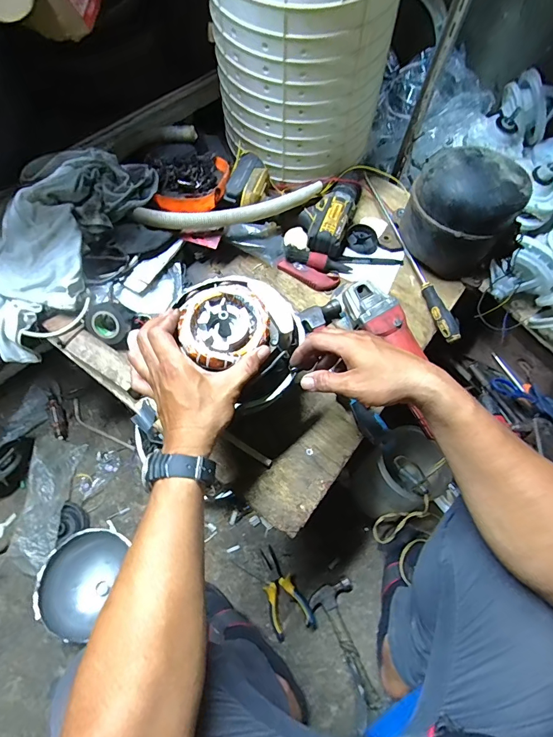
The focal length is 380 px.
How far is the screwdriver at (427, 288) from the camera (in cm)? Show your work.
Opposite edges: (365, 181), (460, 336)
Actual size parallel to the image plane ≈ 32.2 cm
Apparent size = sqrt((460 - 365)^2 + (336 - 181)^2) = 182 px
Distance = focal length * actual size / apparent size = 380 * 32.2 / 182 = 67.2 cm
